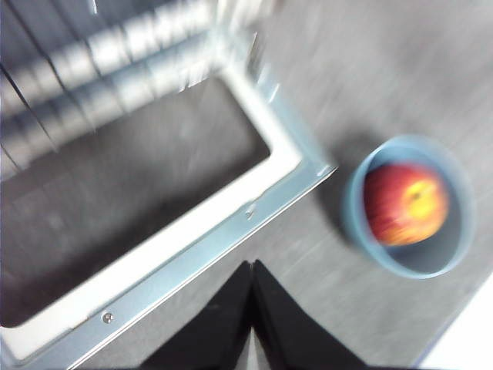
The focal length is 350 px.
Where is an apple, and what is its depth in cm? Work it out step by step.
Position in the image: (406, 196)
Edges: (400, 163), (412, 242)
Apparent size = sqrt((412 - 400)^2 + (242 - 163)^2) = 80 px
Actual size ≈ 7.0 cm
Depth = focal length * actual size / apparent size = 350 * 7.0 / 80 = 30.6 cm
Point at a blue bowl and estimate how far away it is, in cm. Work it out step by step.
Position in the image: (427, 258)
Edges: (361, 164), (466, 251)
Apparent size = sqrt((466 - 361)^2 + (251 - 164)^2) = 136 px
Actual size ≈ 12.0 cm
Depth = focal length * actual size / apparent size = 350 * 12.0 / 136 = 30.9 cm
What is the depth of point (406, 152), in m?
0.334
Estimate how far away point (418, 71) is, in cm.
42.9
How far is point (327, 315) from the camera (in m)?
0.323
